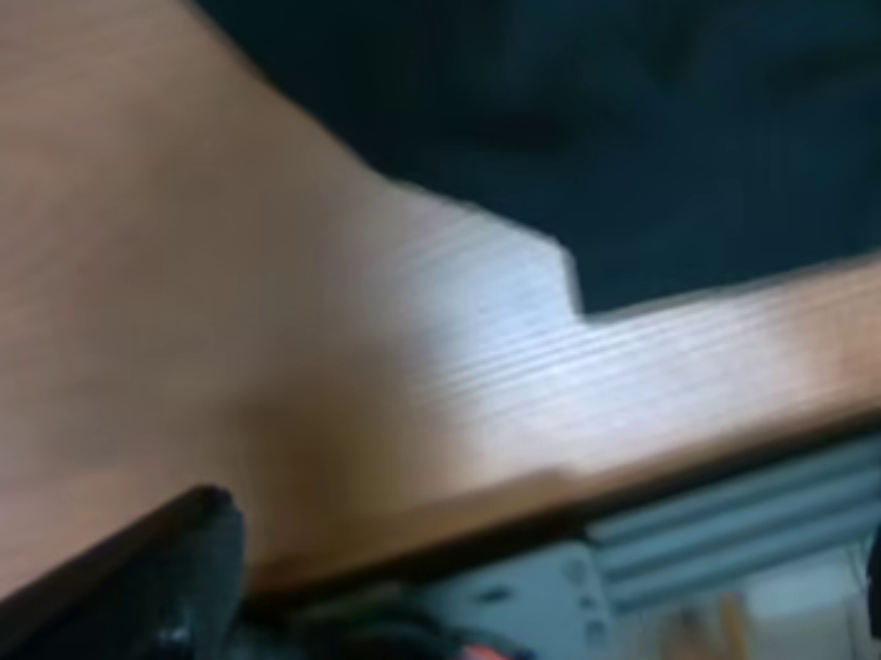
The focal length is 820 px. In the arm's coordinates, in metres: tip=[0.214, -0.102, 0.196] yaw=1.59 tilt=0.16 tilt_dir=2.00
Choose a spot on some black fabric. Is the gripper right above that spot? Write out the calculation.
Black fabric: pixel (618, 1)
Spot straight below the gripper: (477, 114)
Offset right in the image: about 0.048 m
Offset up in the image: about 0.038 m
Image right, in the arm's axes = (cos(yaw), sin(yaw)) = (cos(1.59), sin(1.59)) = (-0.019, 1.000)
Image up, in the arm's axes = (-sin(yaw), cos(yaw)) = (-1.000, -0.019)
Move = offset right * image right + offset up * image up = 0.048 * (-0.019, 1.000) + 0.038 * (-1.000, -0.019) = (-0.039, 0.047) m
Goal = tip + move = (0.214, -0.102) + (-0.039, 0.047) = (0.175, -0.055) m
Length of the move = sqrt((-0.039)^2 + 0.047^2) = 0.061 m
Lined up (within 0.02 m)? 0.061 >= 0.02, so no
